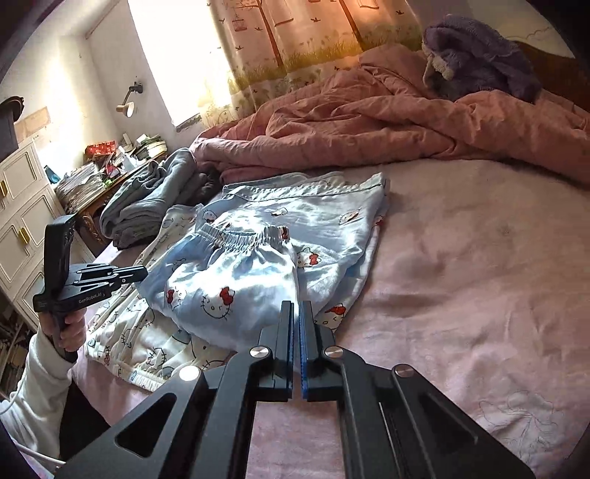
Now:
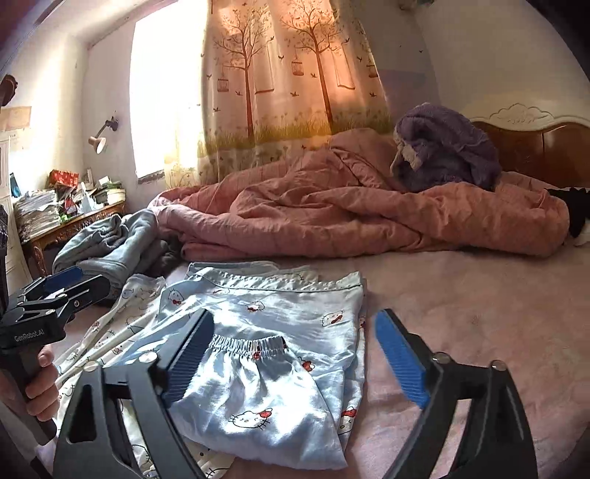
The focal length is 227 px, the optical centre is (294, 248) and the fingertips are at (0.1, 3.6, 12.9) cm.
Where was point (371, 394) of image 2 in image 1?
[372, 293]
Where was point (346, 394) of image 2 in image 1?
[342, 289]
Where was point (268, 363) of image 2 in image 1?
[260, 251]
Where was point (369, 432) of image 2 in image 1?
[360, 333]
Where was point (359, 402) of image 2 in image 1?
[355, 299]
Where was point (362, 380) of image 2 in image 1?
[364, 277]
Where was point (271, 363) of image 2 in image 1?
[262, 251]
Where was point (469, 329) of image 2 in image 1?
[497, 239]
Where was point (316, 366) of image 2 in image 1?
[323, 260]
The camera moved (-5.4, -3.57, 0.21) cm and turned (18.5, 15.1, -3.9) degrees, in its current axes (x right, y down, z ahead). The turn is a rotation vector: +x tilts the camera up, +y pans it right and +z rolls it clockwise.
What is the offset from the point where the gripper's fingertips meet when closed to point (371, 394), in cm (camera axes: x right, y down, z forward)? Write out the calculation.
Same point in image 1: (372, 293)
Lens distortion: too large to triangulate
Estimated depth ≈ 16.4 cm
Right of the camera ≈ 6.9 cm
Down from the camera ≈ 13.2 cm
From the fingertips = (right, down, depth) - fingertips = (6.9, 13.2, 16.4) - (0.1, 3.6, 12.9) = (6.8, 9.6, 3.5) cm
Would closing now pinch that exact spot? no
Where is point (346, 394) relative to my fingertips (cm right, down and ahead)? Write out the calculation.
Same point in image 1: (342, 289)
Lens distortion: too large to triangulate
Estimated depth ≈ 16.3 cm
Right of the camera ≈ 4.4 cm
Down from the camera ≈ 12.6 cm
From the fingertips = (right, down, depth) - fingertips = (4.4, 12.6, 16.3) - (0.1, 3.6, 12.9) = (4.3, 9.0, 3.4) cm
Would closing now pinch that exact spot? no
